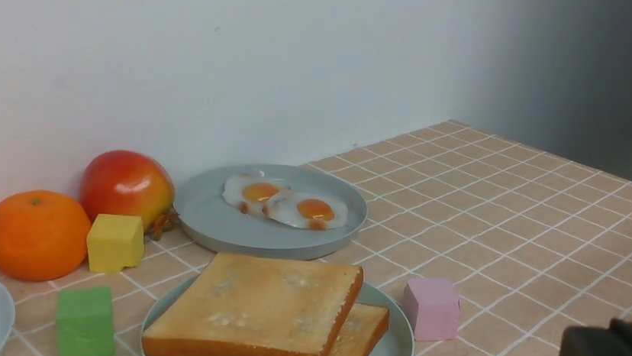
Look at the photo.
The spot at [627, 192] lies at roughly 84.1cm from the camera.
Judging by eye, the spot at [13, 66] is 53.9cm from the camera.
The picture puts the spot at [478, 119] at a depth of 101.6cm.
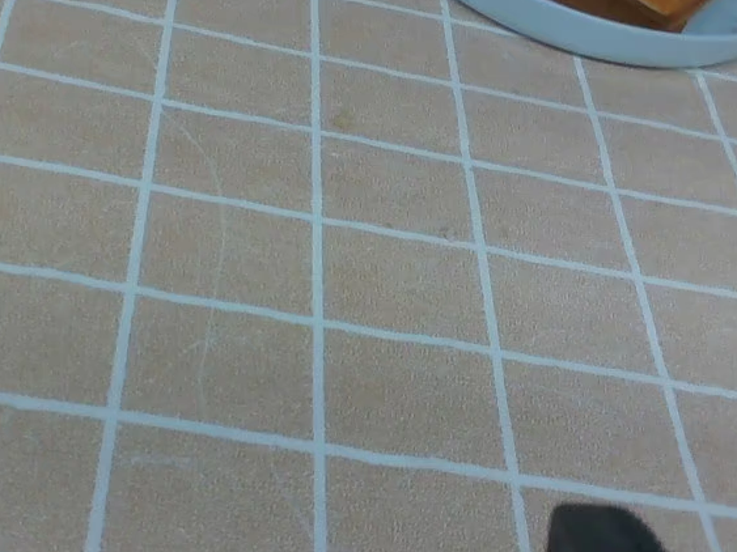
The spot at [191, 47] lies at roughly 38.8cm from the camera.
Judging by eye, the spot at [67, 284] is 29.2cm from the camera.
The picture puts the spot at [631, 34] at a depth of 42.7cm.
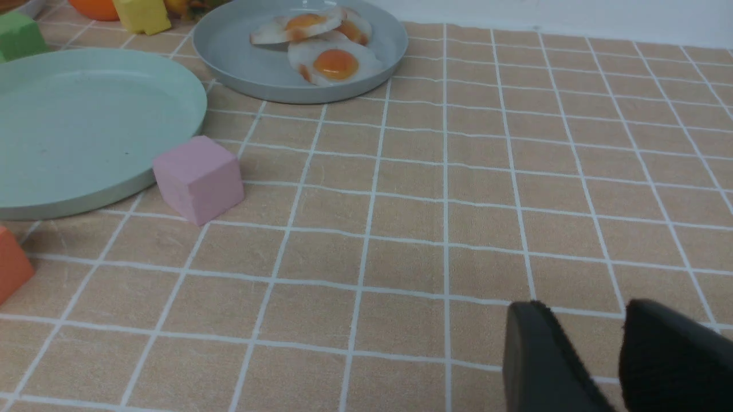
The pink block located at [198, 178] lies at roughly 29.1cm from the camera.
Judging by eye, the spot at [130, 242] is 29.7cm from the camera.
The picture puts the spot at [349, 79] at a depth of 43.3cm.
